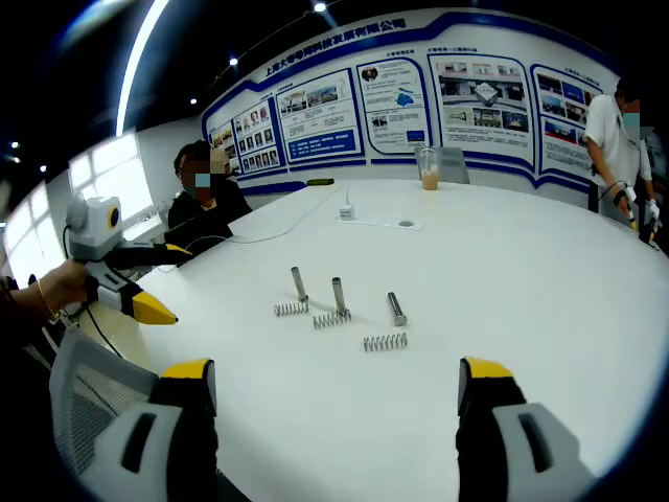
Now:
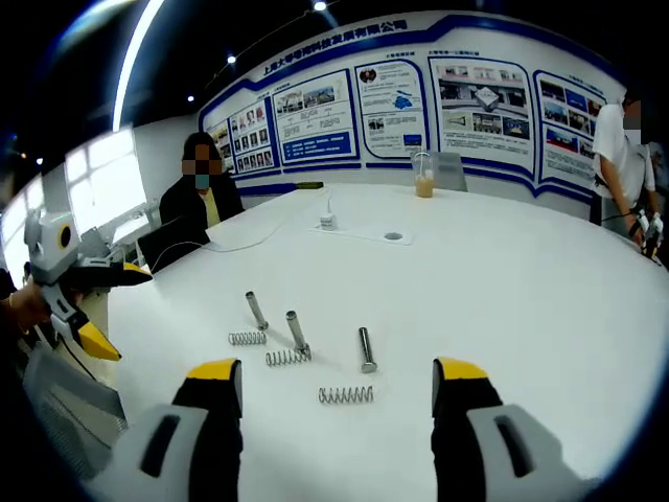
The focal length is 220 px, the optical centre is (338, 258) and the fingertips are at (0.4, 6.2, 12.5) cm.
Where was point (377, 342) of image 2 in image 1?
[404, 303]
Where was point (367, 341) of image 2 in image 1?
[396, 302]
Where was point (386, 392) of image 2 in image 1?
[416, 341]
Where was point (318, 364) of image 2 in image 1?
[357, 323]
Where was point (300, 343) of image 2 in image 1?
[341, 307]
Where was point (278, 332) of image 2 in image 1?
[317, 301]
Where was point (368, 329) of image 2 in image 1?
[395, 293]
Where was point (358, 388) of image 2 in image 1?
[394, 335]
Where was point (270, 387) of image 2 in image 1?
[318, 344]
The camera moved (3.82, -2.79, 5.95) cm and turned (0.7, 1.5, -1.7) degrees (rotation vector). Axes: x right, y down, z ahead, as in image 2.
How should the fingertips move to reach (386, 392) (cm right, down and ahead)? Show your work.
In image 1: (416, 341)
Lens distortion: too large to triangulate
Estimated depth ≈ 18.3 cm
Right of the camera ≈ 4.7 cm
Down from the camera ≈ 13.1 cm
Offset = (right, down, depth) - fingertips = (4.7, 13.1, 18.3) - (0.4, 6.2, 12.5) = (4.3, 6.9, 5.8) cm
Would closing now pinch that exact spot? no
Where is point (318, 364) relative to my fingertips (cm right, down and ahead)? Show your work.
In image 1: (357, 323)
Lens distortion: too large to triangulate
Estimated depth ≈ 22.4 cm
Right of the camera ≈ -2.2 cm
Down from the camera ≈ 11.8 cm
Offset = (right, down, depth) - fingertips = (-2.2, 11.8, 22.4) - (0.4, 6.2, 12.5) = (-2.6, 5.6, 9.9) cm
Would closing now pinch that exact spot? no
